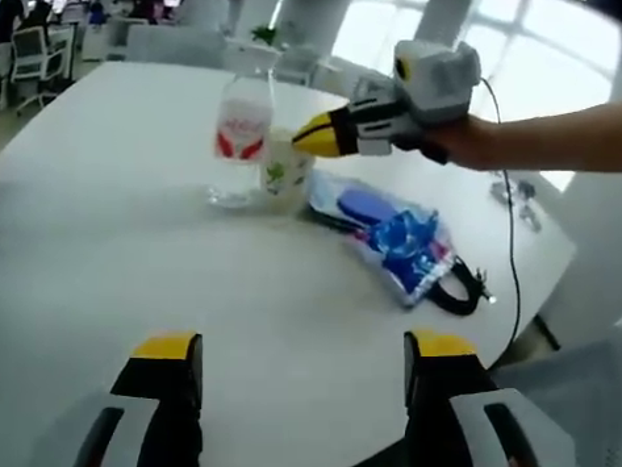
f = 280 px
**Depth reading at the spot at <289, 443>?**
14.6 centimetres

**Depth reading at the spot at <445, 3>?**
208.2 centimetres

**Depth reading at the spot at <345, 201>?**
38.3 centimetres

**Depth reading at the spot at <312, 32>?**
416.5 centimetres

